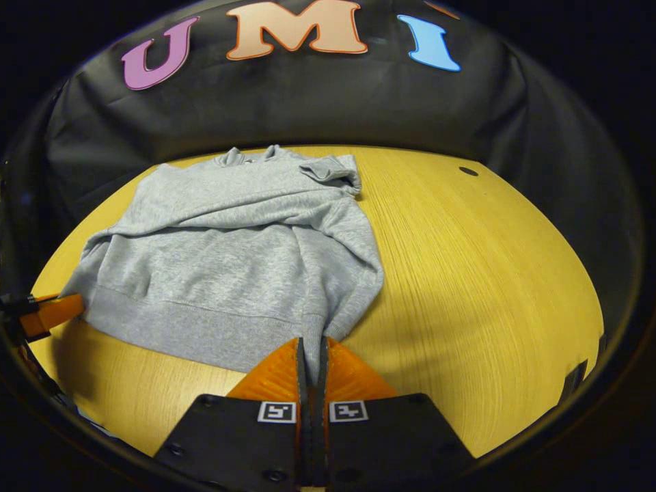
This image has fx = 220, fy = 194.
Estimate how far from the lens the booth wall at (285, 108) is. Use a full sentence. The distance between the lens and the booth wall at (285, 108) is 0.446 m.
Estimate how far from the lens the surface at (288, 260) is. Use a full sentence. The distance between the lens and the surface at (288, 260) is 0.201 m.
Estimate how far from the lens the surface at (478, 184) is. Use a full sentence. The distance between the lens and the surface at (478, 184) is 0.393 m.
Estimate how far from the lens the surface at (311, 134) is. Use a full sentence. The distance between the lens and the surface at (311, 134) is 0.505 m.
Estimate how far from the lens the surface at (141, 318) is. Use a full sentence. The distance between the lens and the surface at (141, 318) is 0.138 m.
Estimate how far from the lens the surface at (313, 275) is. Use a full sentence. The distance between the lens and the surface at (313, 275) is 0.180 m.
